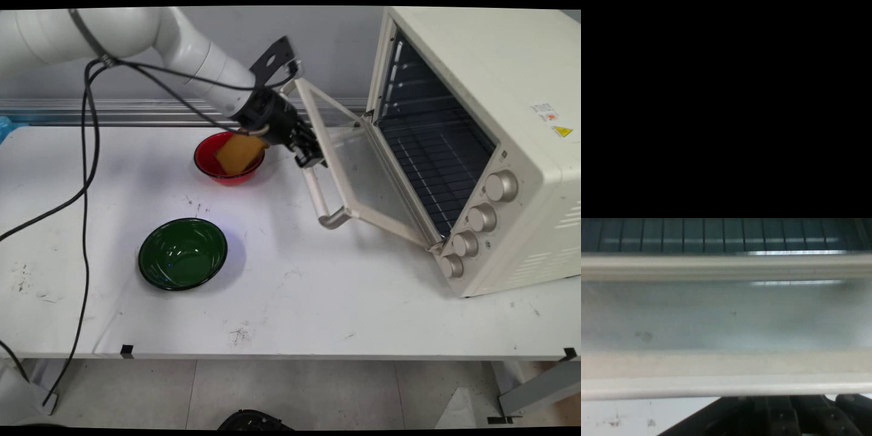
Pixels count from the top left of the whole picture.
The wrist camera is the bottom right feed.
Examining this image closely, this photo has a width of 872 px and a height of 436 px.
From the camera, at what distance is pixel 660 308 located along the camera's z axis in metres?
0.365

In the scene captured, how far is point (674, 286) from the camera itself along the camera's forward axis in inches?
14.78

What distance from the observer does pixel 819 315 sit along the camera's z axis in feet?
1.195

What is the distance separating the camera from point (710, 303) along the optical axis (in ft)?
1.208

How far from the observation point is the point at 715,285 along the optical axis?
1.237 ft
